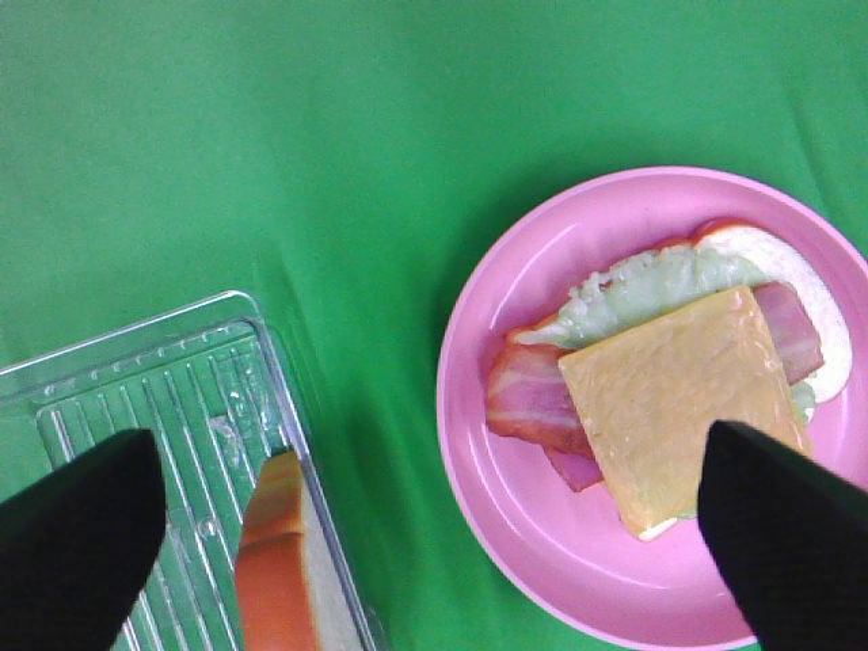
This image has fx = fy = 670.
To aim the arm at the green cloth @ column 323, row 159, jog it 1.9 in left and 0.8 in up.
Along the tool axis, the plate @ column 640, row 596 sits beyond the tool tip by 5.3 in.
To aim the arm at the plate, jog it 3.8 in right and 6.4 in down.
Centering the tool tip on the bread slice @ column 293, row 606 calls for a sideways translation of 1.5 in left.
The cheese @ column 648, row 387 lies to the gripper's right.
According to the wrist camera, the bread slice @ column 293, row 606 sits relative to the claw's center line at 3.0 in down.
